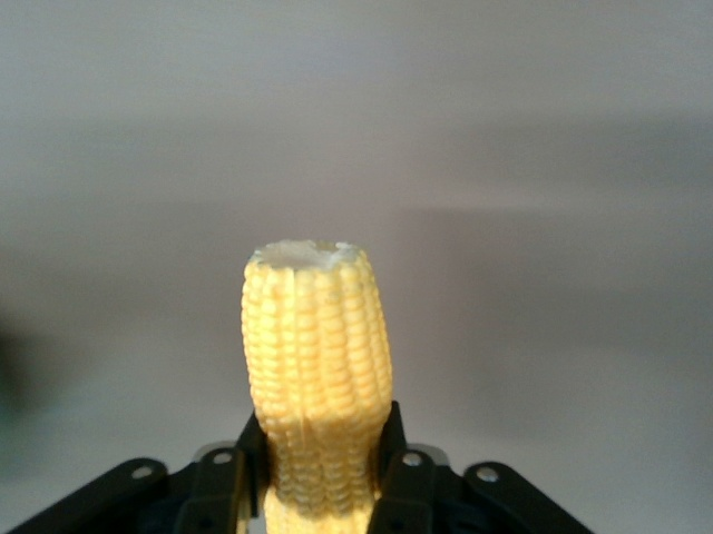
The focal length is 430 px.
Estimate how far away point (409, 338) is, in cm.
28.7
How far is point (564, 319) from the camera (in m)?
0.260
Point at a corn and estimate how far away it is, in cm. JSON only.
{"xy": [315, 342], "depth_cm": 11.4}
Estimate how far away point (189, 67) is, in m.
0.240
